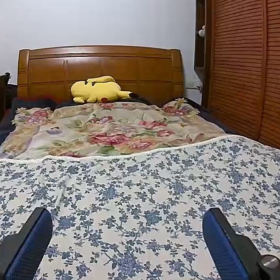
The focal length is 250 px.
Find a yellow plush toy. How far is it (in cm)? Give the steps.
Pixel: (97, 90)
Endpoints: (70, 92), (120, 87)
Apparent size = √((120 − 70)² + (92 − 87)²) = 50 px
Real size ≈ 37.6 cm
Distance = focal length × real size / apparent size = 250 × 37.6 / 50 = 188.0 cm
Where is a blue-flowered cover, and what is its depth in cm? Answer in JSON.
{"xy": [133, 201], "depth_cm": 68.2}
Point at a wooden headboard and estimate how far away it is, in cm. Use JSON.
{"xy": [101, 68], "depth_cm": 194.9}
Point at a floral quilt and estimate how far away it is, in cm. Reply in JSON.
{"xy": [109, 129], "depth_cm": 137.5}
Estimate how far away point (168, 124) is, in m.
1.435
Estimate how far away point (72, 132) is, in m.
1.301
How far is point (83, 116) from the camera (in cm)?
159.7
